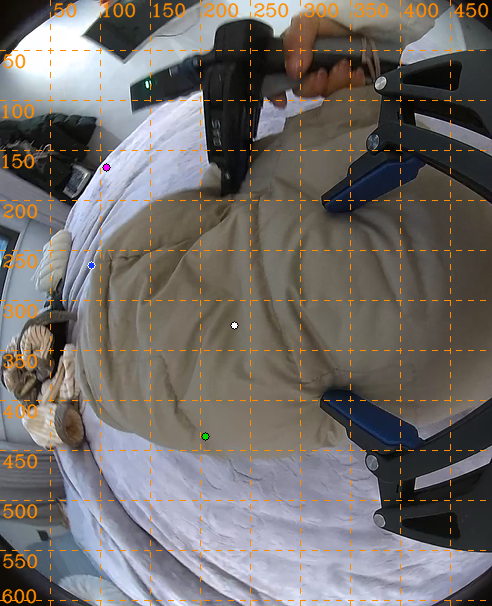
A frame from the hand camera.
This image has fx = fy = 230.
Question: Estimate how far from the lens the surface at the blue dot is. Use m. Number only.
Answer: 0.53

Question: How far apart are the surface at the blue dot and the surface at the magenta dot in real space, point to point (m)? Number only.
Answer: 0.51

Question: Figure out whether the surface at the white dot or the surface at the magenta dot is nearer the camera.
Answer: surface at the white dot

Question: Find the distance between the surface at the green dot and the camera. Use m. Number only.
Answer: 0.12

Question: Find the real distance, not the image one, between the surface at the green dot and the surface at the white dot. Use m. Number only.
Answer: 0.07

